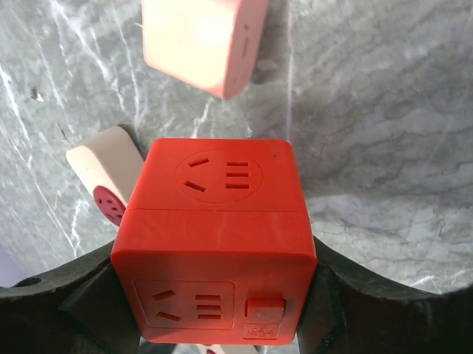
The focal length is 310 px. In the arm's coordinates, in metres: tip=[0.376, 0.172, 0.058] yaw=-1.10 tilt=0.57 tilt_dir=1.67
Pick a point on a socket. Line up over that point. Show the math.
Socket: pixel (202, 42)
Going straight down, the gripper lands at: (262, 179)
Offset right in the image ≈ -0.016 m
Offset up in the image ≈ 0.077 m
Image right, in the arm's axes = (cos(yaw), sin(yaw)) = (cos(-1.10), sin(-1.10)) = (0.454, -0.891)
Image up, in the arm's axes = (-sin(yaw), cos(yaw)) = (0.891, 0.454)
Move = offset right × image right + offset up × image up = -0.016 × (0.454, -0.891) + 0.077 × (0.891, 0.454) = (0.061, 0.049) m
Goal = tip + move = (0.376, 0.172) + (0.061, 0.049) = (0.437, 0.221) m
Distance to move = √(0.061² + 0.049²) = 0.078 m
Already lined up (within 0.02 m)? 0.078 ≥ 0.02, so no
